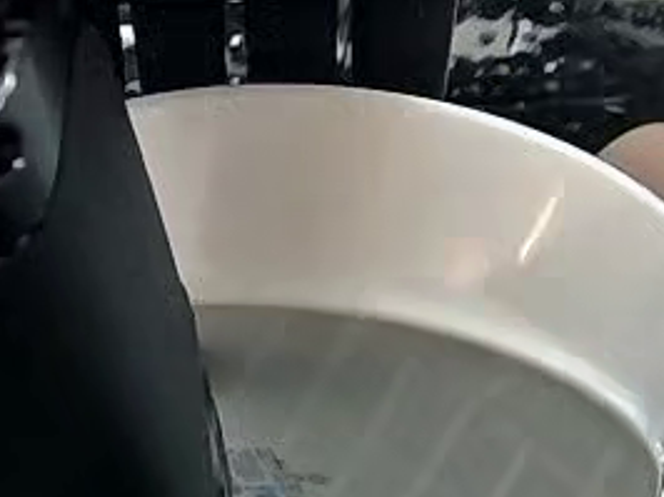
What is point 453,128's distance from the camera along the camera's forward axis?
0.131 m

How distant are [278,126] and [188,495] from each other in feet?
0.209

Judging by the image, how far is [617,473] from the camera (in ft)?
0.548

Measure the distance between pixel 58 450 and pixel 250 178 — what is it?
0.065 meters

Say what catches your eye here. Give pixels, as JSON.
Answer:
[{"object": "white plate", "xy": [453, 355]}]

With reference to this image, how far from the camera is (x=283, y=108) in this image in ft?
0.415

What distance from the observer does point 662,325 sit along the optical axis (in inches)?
5.97

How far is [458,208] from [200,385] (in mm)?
61

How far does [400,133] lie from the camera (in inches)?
4.99

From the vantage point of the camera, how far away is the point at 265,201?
4.86 inches

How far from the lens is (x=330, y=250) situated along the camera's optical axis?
122 mm

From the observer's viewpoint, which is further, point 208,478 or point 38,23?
point 208,478

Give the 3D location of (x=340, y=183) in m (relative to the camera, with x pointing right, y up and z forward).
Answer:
(0.001, 0.010, 0.124)

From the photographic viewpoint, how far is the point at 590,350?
14.5 cm

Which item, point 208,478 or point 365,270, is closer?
point 208,478

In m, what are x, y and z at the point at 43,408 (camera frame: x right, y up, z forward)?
(-0.025, -0.014, 0.064)

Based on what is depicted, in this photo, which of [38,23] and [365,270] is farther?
[365,270]

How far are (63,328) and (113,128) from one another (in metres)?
0.018
